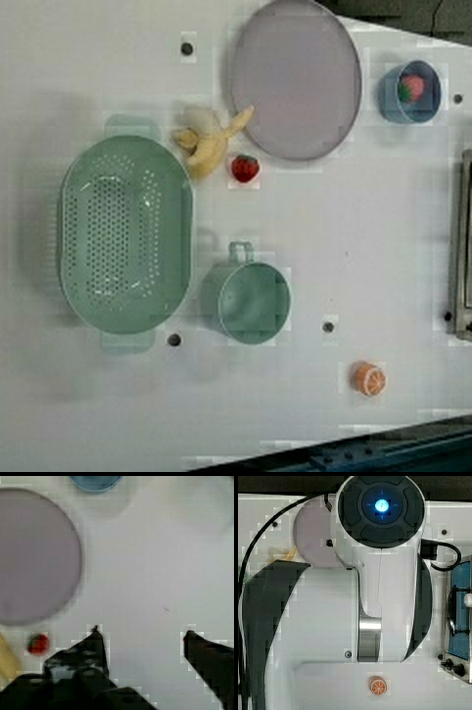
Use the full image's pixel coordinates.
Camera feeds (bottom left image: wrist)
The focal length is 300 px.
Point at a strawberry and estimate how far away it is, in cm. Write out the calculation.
Pixel: (38, 643)
Edges: (27, 645), (49, 645)
Span in pixels = 49 - 27 = 22 px
Real span ≈ 3.7 cm
Distance from the camera = focal length × real span / span in pixels = 300 × 3.7 / 22 = 50.5 cm
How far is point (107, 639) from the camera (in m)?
0.528
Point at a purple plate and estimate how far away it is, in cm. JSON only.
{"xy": [12, 557], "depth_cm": 46.8}
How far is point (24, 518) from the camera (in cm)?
46.8
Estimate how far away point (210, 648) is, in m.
0.154
